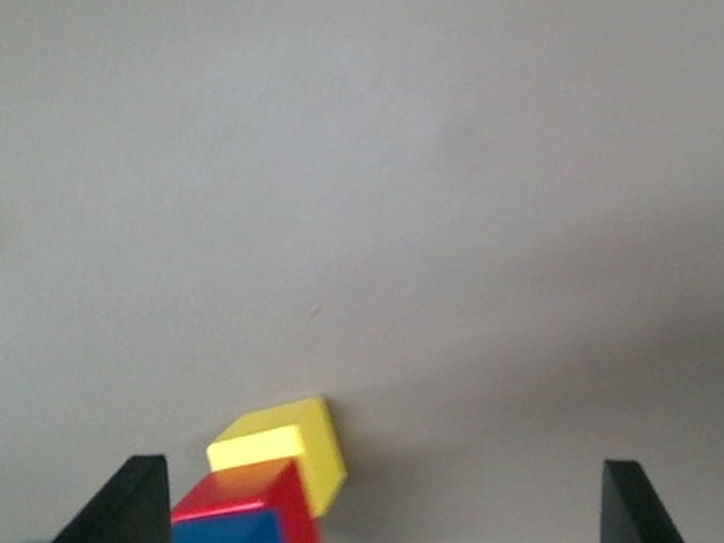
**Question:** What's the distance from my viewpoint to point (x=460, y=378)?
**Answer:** roughly 40.4 centimetres

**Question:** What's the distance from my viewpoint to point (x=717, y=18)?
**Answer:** roughly 34.6 centimetres

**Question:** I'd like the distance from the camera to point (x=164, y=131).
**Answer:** roughly 41.7 centimetres

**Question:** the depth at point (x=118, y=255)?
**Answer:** roughly 43.4 centimetres

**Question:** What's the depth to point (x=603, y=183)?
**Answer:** roughly 37.2 centimetres

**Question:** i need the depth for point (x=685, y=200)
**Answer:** roughly 36.4 centimetres

